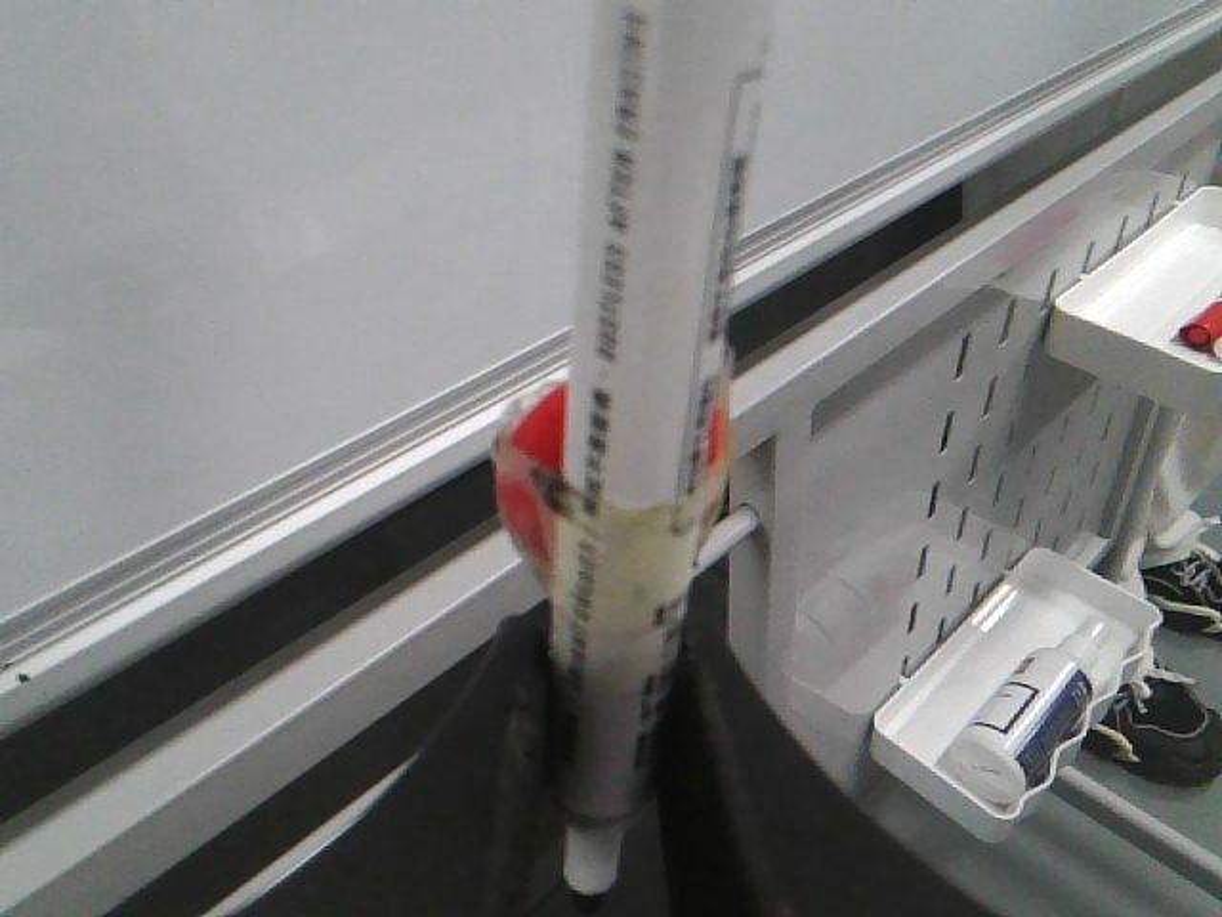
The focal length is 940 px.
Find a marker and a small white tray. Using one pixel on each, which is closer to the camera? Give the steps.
Marker: at (673, 109), depth ~ 7.6 cm
Small white tray: at (1045, 597), depth ~ 61.1 cm
Comparison: 7.6 < 61.1
Answer: marker
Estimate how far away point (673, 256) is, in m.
0.08
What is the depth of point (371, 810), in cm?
7.3
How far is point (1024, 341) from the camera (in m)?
0.47
